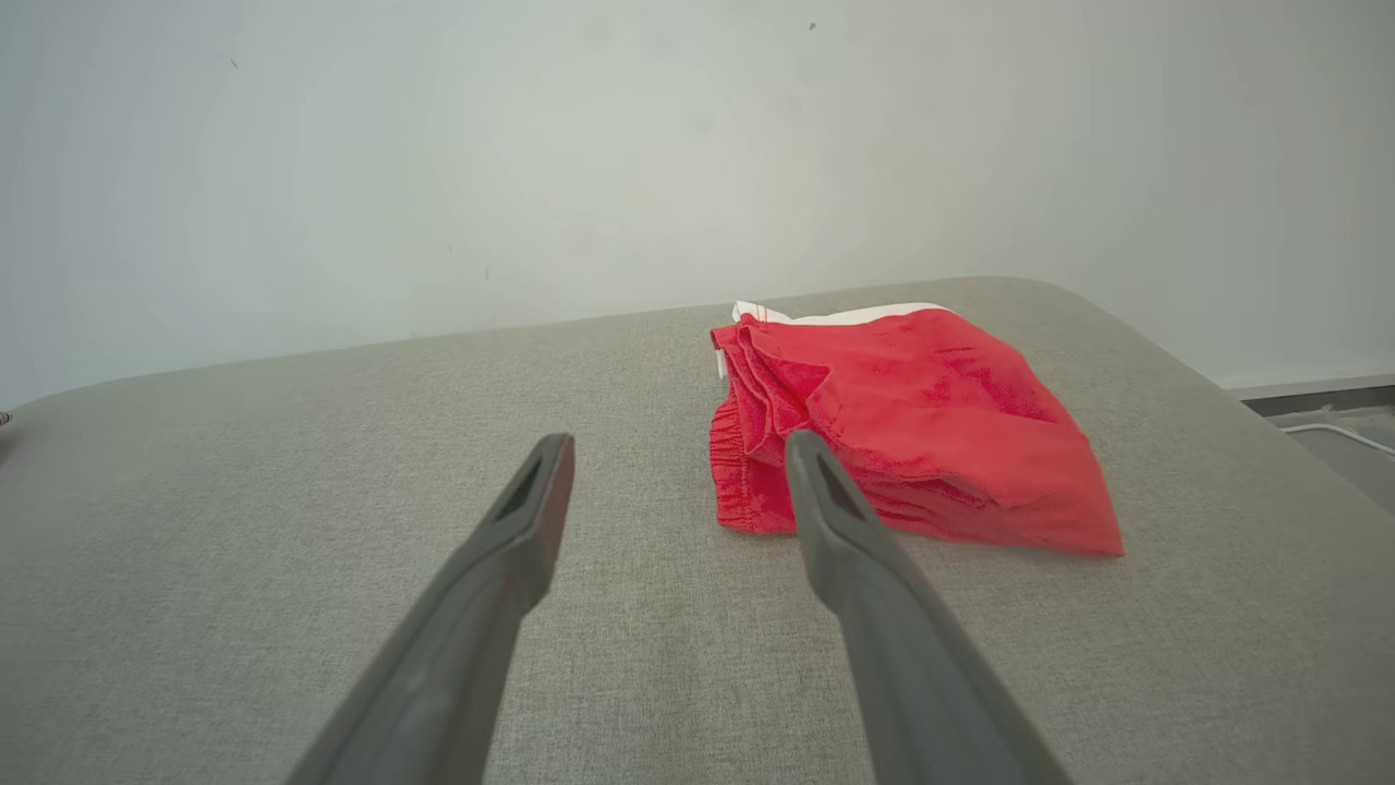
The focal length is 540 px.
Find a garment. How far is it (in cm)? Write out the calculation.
Pixel: (951, 434)
Endpoints: (717, 411), (1084, 435)
Size in pixels = sqrt((1084 - 717)^2 + (435 - 411)^2) = 368 px
Real size: about 15.7 cm
Depth = focal length * real size / size in pixels = 540 * 15.7 / 368 = 23.0 cm
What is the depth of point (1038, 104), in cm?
52.3
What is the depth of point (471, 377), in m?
0.379
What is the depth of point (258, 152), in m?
0.542
